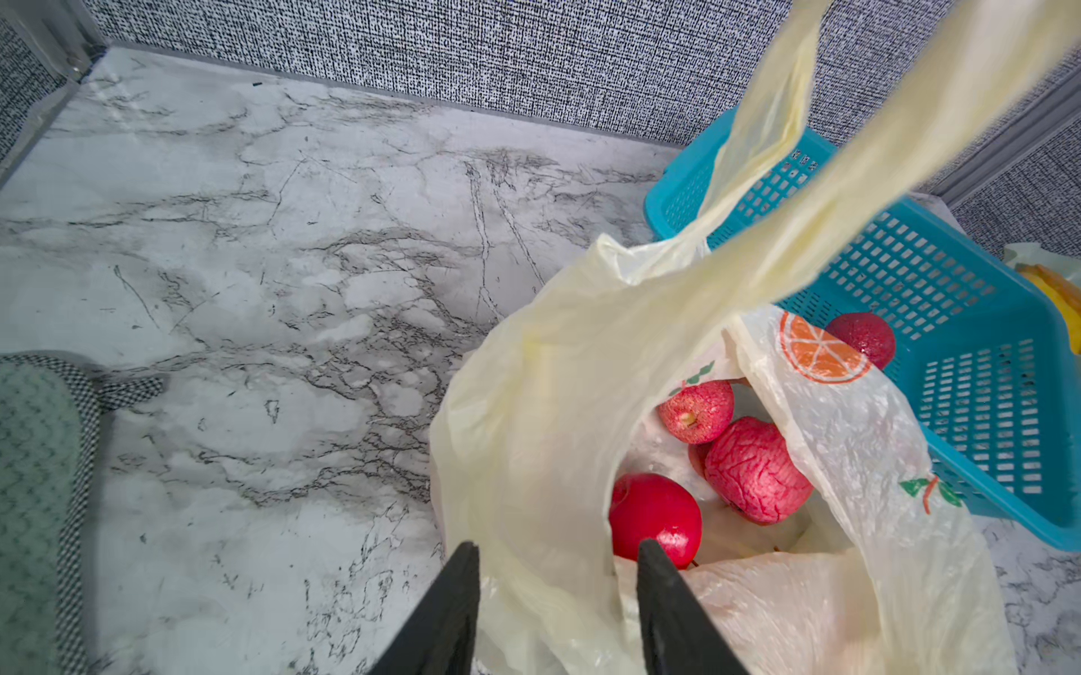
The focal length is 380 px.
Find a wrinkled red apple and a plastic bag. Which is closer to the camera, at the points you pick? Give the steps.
Wrinkled red apple: pixel (696, 413), depth: about 26.3 cm
Plastic bag: pixel (898, 584), depth: about 19.2 cm
Compare the depths: 19.2 < 26.3
Answer: plastic bag
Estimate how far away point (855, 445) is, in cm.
21.2
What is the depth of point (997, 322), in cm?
38.0
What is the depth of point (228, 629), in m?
0.199
